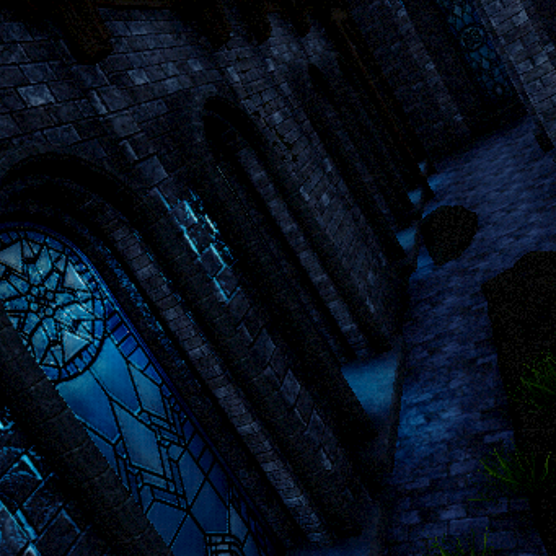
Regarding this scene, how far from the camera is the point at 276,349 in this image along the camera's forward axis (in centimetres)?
518

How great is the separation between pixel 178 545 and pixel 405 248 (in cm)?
794

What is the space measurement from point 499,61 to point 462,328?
505 inches

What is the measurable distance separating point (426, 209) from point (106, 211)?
11.9 meters

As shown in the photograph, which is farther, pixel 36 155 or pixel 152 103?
pixel 152 103

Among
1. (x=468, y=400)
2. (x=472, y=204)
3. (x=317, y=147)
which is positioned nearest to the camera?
(x=468, y=400)

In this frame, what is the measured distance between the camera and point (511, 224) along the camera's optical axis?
10724 millimetres

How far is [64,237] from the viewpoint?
3955 mm

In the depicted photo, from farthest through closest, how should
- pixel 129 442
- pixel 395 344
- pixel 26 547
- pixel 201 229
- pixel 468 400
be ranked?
pixel 395 344 → pixel 468 400 → pixel 201 229 → pixel 129 442 → pixel 26 547

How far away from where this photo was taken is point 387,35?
57.6 ft

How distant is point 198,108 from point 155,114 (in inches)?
18.7

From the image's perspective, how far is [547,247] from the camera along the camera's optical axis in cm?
915

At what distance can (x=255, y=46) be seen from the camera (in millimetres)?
8464

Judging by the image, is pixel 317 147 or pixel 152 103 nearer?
pixel 152 103

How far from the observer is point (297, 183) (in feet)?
24.6

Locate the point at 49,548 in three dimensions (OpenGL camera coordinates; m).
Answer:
(-1.17, -1.38, -2.59)

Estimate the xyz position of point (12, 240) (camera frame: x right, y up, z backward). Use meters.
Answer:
(-1.91, 0.27, -3.52)

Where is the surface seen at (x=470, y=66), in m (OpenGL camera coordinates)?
(6.19, 6.99, -17.80)

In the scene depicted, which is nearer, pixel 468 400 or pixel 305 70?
pixel 468 400

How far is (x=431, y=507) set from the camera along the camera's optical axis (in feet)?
18.2

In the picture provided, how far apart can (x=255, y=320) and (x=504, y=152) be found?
41.9 ft

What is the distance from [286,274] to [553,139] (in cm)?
669

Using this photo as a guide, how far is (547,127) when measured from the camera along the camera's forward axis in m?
10.6
